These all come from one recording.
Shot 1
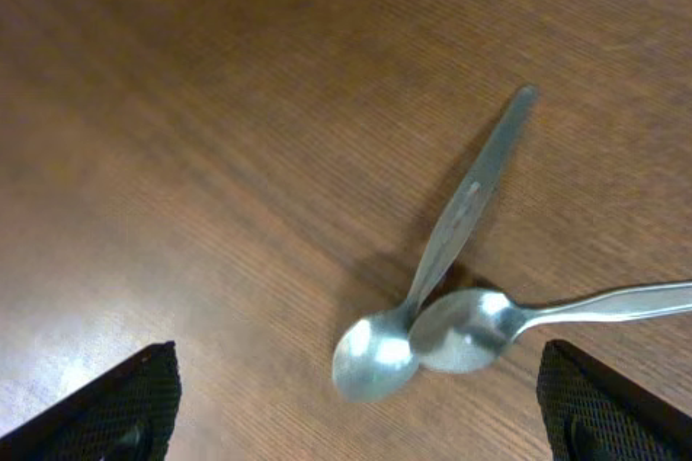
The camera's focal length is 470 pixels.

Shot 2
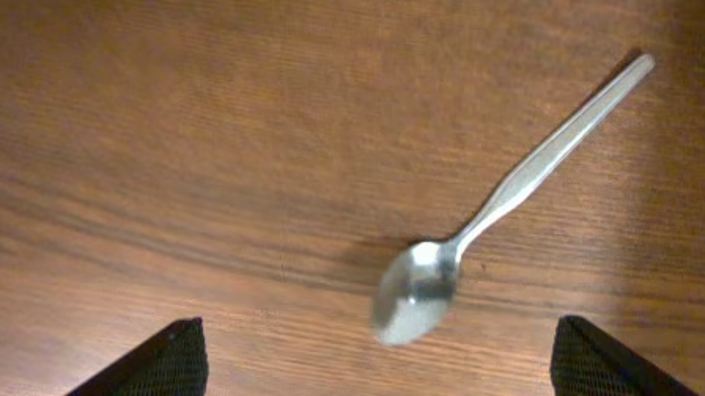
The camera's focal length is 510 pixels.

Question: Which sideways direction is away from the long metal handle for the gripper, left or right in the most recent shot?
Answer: left

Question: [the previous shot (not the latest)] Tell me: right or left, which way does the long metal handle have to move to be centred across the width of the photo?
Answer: left

